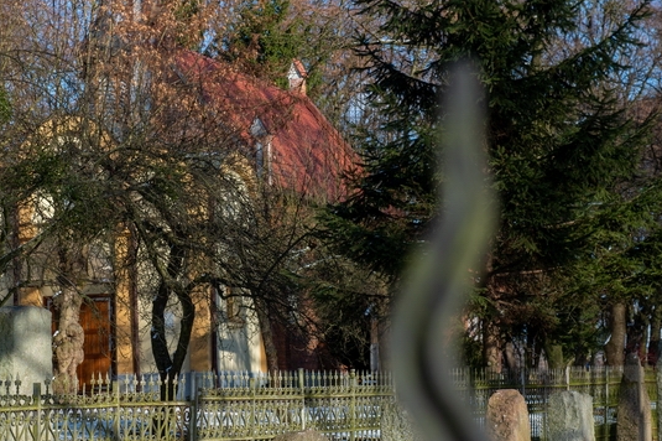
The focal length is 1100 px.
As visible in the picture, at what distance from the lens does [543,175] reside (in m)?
18.7

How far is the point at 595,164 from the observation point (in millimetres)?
18677

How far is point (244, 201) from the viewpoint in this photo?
18208 millimetres

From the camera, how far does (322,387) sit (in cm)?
1615

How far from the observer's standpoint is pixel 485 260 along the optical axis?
1954 cm

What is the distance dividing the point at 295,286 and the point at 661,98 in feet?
55.2

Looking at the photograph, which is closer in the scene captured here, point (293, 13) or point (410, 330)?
point (410, 330)

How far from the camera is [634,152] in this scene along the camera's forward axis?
19355 mm

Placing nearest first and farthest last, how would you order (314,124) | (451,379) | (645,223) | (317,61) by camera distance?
(451,379)
(645,223)
(317,61)
(314,124)

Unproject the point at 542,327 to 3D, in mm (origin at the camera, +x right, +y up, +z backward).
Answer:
(3827, -1947, -20193)

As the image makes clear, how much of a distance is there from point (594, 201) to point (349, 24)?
8.32 m

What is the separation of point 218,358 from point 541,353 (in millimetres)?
10530

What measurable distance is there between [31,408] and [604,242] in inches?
452

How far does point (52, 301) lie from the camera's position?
79.5 ft

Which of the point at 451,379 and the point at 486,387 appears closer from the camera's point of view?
the point at 451,379

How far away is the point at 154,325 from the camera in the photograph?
20204mm

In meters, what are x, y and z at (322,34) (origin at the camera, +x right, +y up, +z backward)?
(-0.20, 4.09, -24.53)

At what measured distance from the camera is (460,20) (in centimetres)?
1890

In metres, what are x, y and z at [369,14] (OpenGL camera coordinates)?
(0.79, 4.29, -23.37)

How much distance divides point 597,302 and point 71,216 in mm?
10342

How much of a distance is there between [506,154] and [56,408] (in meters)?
9.35

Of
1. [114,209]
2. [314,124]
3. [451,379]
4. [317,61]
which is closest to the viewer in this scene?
[451,379]

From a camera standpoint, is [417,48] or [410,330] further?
[417,48]
